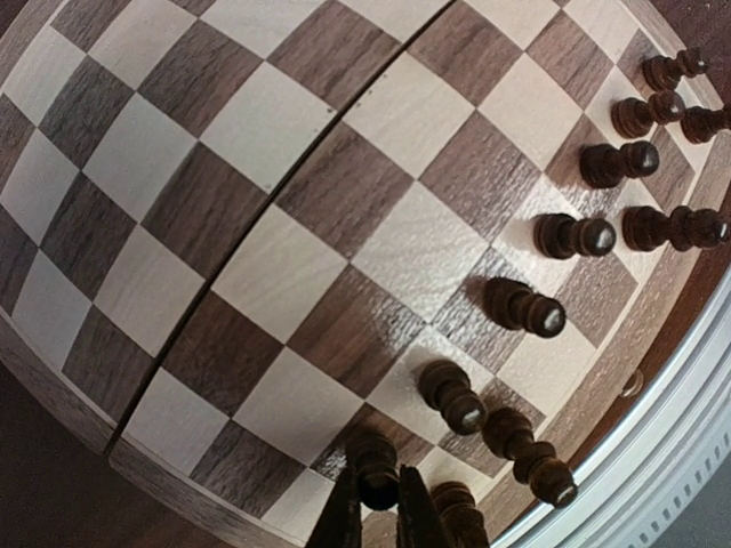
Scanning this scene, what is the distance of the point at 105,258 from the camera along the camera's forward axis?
9.8 centimetres

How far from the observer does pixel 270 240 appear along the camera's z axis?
0.343 ft

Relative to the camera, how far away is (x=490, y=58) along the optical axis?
4.15 inches

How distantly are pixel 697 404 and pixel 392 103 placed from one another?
232mm

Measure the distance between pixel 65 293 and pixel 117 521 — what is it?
121 millimetres

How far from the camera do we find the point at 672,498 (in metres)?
0.172

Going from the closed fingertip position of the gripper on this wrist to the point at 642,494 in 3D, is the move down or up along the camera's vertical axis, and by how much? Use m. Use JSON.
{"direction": "down", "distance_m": 0.072}

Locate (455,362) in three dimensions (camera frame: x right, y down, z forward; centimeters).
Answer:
(2.5, 2.4, 11.6)

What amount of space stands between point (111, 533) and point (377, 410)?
0.162m

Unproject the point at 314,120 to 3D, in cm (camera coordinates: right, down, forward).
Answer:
(-1.7, -4.7, 10.2)

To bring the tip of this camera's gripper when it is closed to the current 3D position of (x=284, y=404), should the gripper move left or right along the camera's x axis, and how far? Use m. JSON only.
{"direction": "left", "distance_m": 0.029}

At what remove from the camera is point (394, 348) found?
11.3 cm

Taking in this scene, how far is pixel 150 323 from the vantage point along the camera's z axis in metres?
0.103

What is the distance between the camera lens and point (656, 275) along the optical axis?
0.406ft

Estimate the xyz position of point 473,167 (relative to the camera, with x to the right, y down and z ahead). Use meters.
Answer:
(0.029, -0.035, 0.109)

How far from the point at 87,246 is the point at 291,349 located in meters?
0.074

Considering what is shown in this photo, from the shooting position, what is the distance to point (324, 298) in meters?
0.109

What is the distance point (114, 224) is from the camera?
0.321 ft

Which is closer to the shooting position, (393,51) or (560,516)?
(393,51)

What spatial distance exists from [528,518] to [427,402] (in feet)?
0.373

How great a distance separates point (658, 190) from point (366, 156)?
114 millimetres

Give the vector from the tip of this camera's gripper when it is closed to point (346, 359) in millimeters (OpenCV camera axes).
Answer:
(-10, -31, 19)

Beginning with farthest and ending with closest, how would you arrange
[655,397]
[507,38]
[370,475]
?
[655,397] → [507,38] → [370,475]

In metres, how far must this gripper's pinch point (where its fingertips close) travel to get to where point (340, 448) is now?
0.025

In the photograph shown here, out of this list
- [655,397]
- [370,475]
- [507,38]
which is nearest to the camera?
[370,475]

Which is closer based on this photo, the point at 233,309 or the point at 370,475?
the point at 370,475

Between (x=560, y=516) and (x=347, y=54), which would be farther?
(x=560, y=516)
